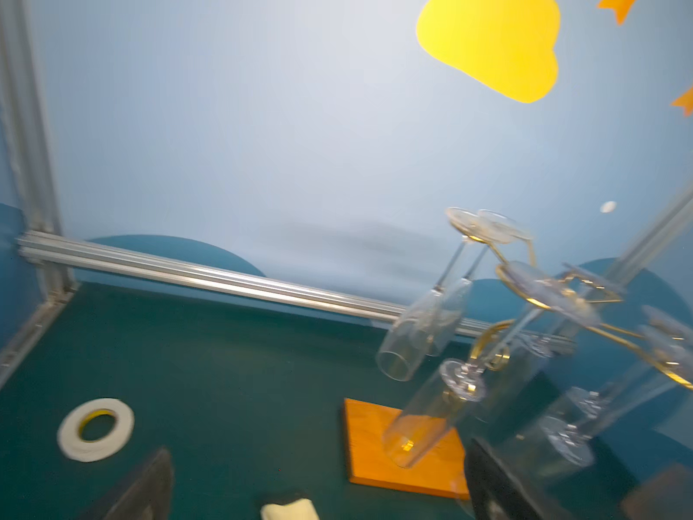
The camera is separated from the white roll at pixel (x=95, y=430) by thirty centimetres.
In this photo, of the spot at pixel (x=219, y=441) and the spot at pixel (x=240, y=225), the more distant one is the spot at pixel (x=240, y=225).
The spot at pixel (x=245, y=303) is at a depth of fifty-seven centimetres.
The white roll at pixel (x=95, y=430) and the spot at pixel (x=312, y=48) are fifty-two centimetres apart.
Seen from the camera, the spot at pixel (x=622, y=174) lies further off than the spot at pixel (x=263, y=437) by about twenty-five centimetres.
